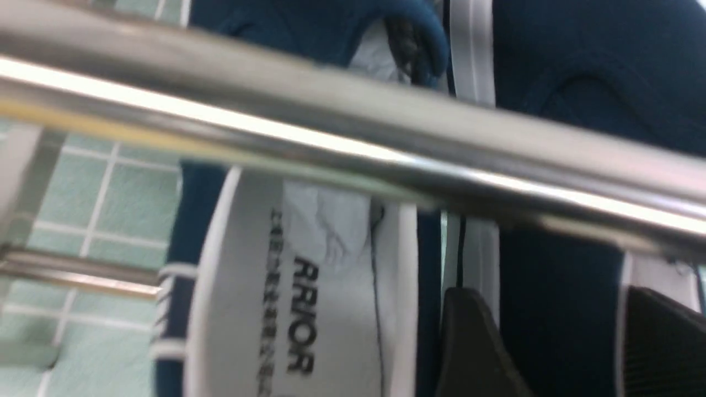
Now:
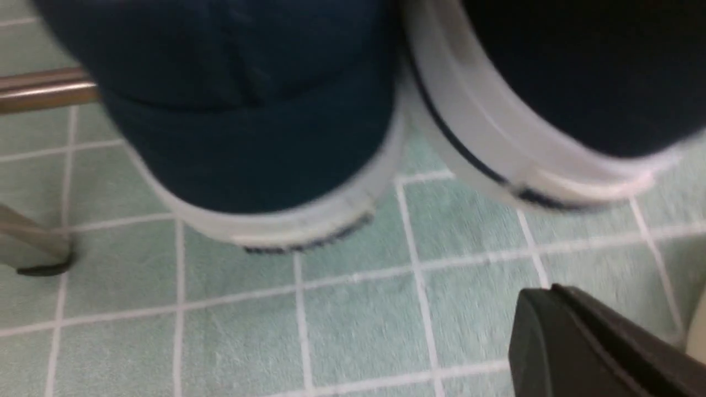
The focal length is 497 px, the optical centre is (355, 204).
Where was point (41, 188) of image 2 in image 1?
[30, 244]
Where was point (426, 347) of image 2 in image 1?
out of view
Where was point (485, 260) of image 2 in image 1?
out of view
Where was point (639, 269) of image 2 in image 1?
out of view
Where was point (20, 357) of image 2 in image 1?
out of view
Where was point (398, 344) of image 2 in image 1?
out of view
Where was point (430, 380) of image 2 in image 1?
out of view
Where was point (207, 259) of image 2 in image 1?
hidden
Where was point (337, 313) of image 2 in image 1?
out of view
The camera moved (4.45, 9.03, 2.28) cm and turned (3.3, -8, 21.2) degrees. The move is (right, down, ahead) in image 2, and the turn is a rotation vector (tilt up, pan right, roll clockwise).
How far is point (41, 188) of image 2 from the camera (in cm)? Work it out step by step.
Match in image 1: (30, 244)
Lens distortion: small
With the camera's turn undone = (30, 244) rotated by (-3.3, 8, -21.2) degrees = (155, 364)
Disparity in y = 364 - 188 = 176 px
Pixels from centre = 364 - 204 = 160 px
Depth = (focal length * move down - pixels from centre * move ahead) / disparity = (497 * 9.03 - 160 * 2.28) / 176 = (4487.91 - 364.8) / 176 = 4123.11 / 176 = 23.4 cm
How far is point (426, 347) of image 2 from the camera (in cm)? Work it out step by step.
Match in image 1: out of view, so can't triangulate
Estimated depth ~ 20.0 cm
